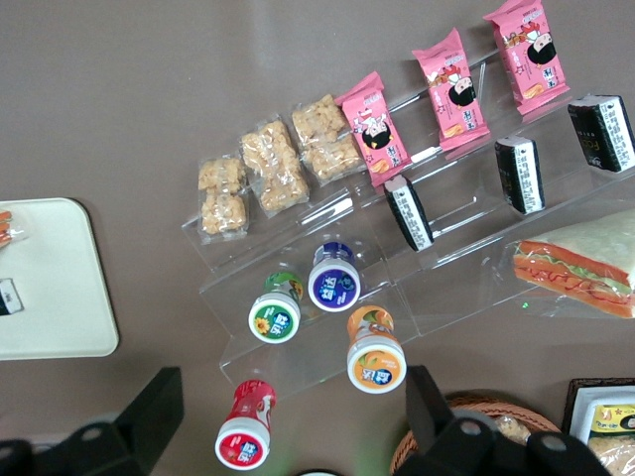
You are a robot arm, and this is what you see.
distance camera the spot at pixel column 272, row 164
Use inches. 19.5
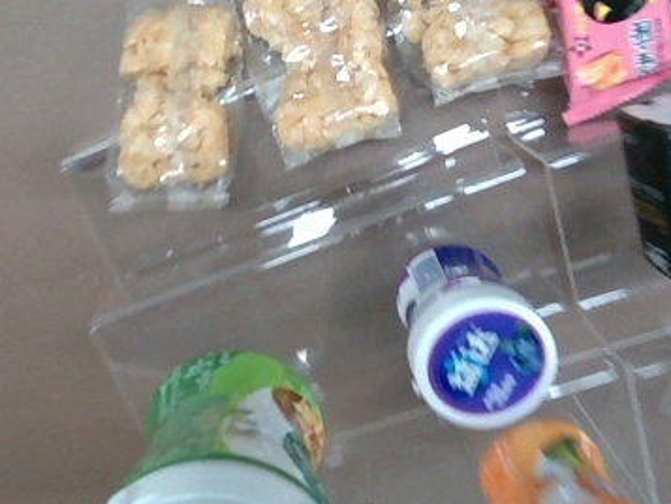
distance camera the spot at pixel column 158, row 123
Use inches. 14.9
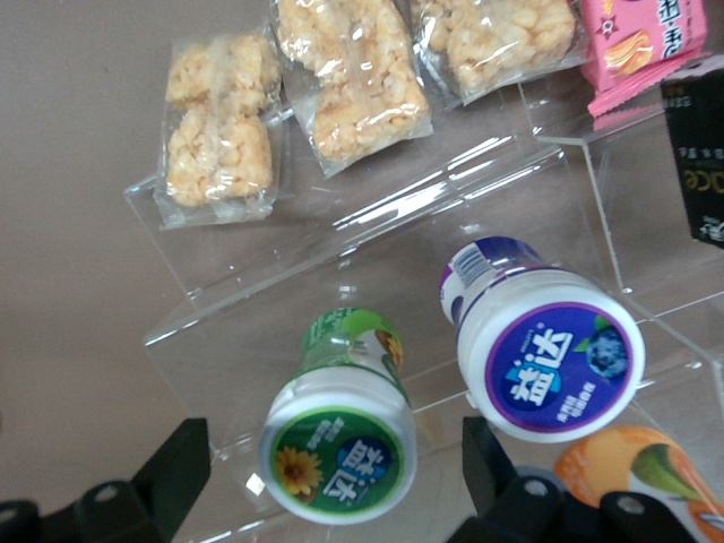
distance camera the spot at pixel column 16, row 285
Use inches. 12.5
